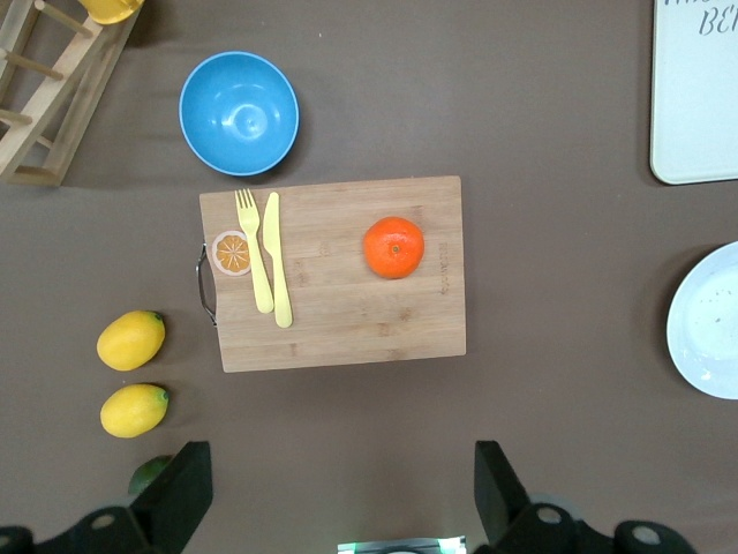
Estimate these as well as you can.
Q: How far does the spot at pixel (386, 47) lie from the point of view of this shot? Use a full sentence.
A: The spot at pixel (386, 47) has a depth from the camera of 54.7 cm.
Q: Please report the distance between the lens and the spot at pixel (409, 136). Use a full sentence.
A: From the lens, the spot at pixel (409, 136) is about 56.6 cm away.
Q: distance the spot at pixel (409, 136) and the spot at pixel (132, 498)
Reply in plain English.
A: Straight-line distance, the spot at pixel (409, 136) to the spot at pixel (132, 498): 59.4 cm.
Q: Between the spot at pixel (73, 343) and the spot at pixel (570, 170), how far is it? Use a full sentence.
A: The distance separating the spot at pixel (570, 170) and the spot at pixel (73, 343) is roughly 70.1 cm.
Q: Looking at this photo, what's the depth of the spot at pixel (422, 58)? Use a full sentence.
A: From the lens, the spot at pixel (422, 58) is about 55.0 cm away.
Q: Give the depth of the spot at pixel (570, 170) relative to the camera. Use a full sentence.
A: The estimated depth of the spot at pixel (570, 170) from the camera is 58.0 cm.
